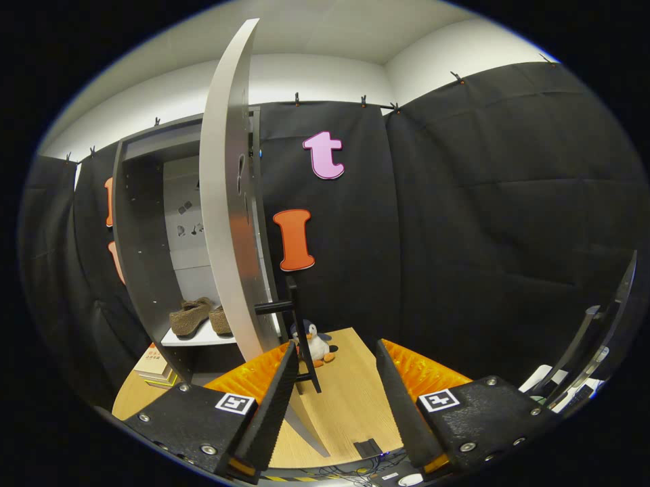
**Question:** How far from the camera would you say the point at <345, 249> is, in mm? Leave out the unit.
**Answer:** 1093

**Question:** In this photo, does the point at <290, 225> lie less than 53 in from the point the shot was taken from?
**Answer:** yes

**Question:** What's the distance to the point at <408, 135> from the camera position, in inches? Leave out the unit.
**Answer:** 39.3

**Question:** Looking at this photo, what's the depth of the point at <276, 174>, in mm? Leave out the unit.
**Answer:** 988

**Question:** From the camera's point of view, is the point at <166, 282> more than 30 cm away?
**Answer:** yes

